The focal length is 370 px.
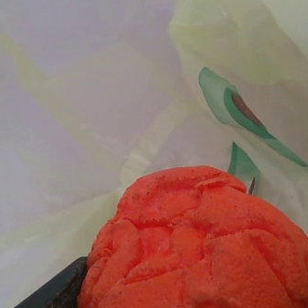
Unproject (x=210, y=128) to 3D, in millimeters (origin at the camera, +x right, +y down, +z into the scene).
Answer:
(32, -14, 205)

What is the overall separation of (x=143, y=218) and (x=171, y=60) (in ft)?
0.538

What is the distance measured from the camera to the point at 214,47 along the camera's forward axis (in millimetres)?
212

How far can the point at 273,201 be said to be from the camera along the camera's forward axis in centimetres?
17.0

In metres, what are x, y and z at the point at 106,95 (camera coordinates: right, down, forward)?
(-0.033, -0.041, 0.267)

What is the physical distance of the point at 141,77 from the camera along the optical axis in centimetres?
25.0

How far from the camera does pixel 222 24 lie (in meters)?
0.210

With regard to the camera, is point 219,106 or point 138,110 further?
point 138,110

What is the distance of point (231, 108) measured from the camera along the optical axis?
19.8 cm

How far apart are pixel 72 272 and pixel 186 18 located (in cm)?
18.7

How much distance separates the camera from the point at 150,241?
86mm

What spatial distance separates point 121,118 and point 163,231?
0.175 m

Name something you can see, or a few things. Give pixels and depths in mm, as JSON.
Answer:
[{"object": "red-orange fruit", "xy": [193, 279], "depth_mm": 72}]

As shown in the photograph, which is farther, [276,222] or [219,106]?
[219,106]

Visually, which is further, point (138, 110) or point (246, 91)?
point (138, 110)

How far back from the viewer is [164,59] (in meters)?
0.239

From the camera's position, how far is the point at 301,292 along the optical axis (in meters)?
0.074

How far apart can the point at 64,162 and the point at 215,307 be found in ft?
0.742
